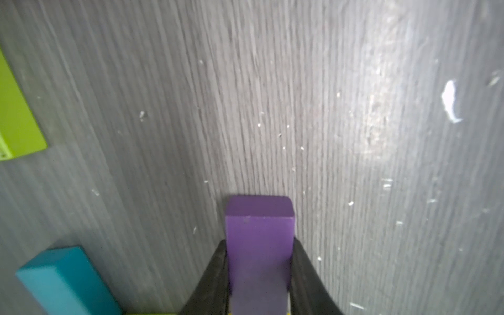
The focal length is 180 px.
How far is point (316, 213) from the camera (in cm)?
8.7
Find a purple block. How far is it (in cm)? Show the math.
Location: (260, 217)
Endpoints: (227, 255), (292, 255)
Span in pixels = 292 − 227 = 65 px
Physical span ≈ 2.9 cm
Distance = focal length × physical span ÷ span in pixels = 180 × 2.9 ÷ 65 = 8.0 cm
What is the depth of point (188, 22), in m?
0.065
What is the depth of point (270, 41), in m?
0.065
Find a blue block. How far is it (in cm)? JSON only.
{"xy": [60, 277], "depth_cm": 9.8}
